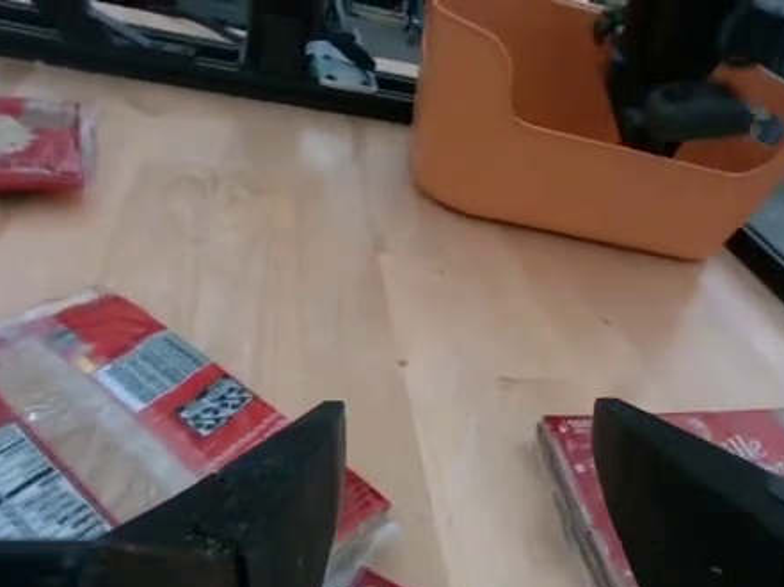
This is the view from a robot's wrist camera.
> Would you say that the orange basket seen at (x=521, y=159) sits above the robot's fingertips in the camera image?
Yes.
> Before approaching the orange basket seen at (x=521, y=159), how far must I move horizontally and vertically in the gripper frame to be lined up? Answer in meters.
The gripper should go 0.058 meters right and 0.025 meters up.
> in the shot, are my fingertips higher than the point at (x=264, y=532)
Yes.
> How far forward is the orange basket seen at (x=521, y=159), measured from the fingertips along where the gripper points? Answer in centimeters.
It's 27.8 centimeters.
